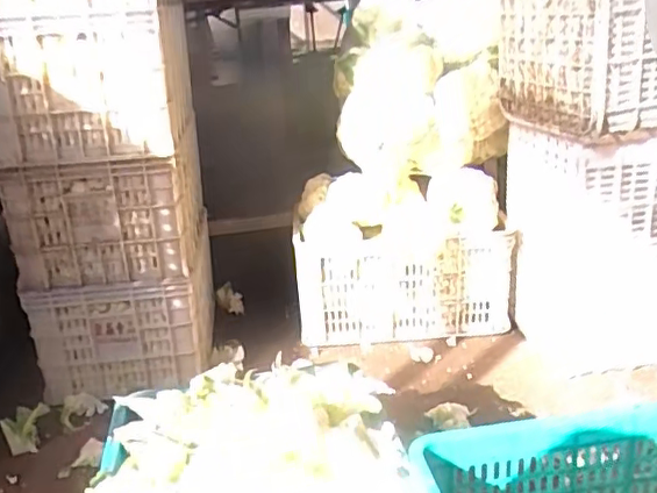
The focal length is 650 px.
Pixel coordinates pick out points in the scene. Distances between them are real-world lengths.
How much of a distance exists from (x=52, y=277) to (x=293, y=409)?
2.378 feet

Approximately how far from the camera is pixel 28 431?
128.3 centimetres

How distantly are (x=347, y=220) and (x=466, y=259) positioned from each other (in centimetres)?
30.8

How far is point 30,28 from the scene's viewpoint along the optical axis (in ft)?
4.085

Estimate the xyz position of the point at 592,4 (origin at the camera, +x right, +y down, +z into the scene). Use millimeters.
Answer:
(445, -409, 1100)

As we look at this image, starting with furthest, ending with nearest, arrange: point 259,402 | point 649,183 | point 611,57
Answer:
point 649,183
point 611,57
point 259,402

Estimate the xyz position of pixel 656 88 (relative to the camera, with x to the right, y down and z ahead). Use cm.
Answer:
(59.6, -28.6, 118.6)

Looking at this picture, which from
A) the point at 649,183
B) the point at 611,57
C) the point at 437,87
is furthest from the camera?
the point at 437,87

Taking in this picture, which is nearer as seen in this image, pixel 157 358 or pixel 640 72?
pixel 640 72

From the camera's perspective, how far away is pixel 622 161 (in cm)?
125.8

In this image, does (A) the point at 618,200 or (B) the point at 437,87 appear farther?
(B) the point at 437,87

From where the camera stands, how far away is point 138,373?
1.421 meters

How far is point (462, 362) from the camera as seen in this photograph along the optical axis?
153.5 cm

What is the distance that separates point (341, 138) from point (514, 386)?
758 millimetres

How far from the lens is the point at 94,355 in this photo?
4.570 feet

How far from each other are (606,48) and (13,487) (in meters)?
1.297

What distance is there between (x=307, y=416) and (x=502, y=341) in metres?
0.916

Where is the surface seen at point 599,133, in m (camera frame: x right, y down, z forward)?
(0.500, -0.209, 1.205)

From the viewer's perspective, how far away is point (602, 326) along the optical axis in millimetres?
1499

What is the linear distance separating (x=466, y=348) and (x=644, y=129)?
0.638 m

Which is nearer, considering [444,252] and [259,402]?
[259,402]

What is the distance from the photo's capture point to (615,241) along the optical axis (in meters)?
1.400

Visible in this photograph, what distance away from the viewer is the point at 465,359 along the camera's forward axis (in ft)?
5.051
